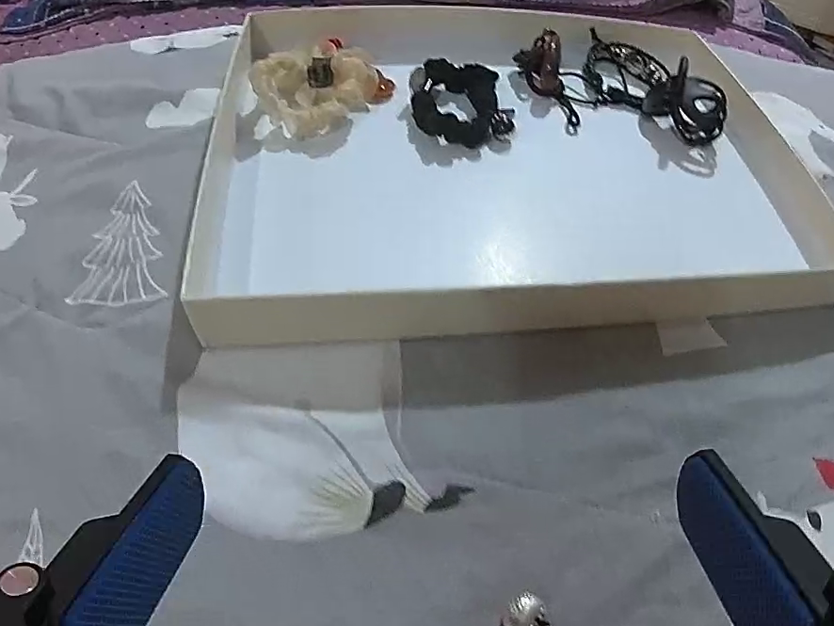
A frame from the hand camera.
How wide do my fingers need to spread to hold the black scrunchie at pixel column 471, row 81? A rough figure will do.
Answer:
around 6 centimetres
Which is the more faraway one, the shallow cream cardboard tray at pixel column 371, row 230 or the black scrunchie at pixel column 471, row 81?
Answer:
the black scrunchie
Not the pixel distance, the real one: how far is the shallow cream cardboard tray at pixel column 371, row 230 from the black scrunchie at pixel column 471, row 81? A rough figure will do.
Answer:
around 12 centimetres
